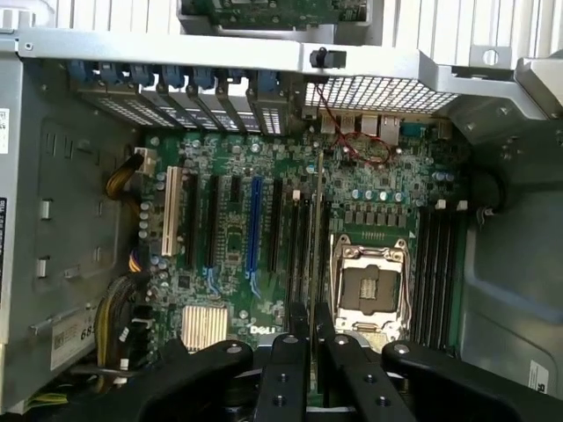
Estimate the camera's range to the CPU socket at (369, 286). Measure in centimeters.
about 33.7 cm
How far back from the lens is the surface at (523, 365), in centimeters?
about 24.5 cm
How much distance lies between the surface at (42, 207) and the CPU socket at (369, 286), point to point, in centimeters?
about 27.7 cm
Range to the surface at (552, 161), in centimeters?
about 23.0 cm
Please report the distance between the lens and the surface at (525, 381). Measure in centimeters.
about 24.2 cm
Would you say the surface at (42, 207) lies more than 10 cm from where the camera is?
yep
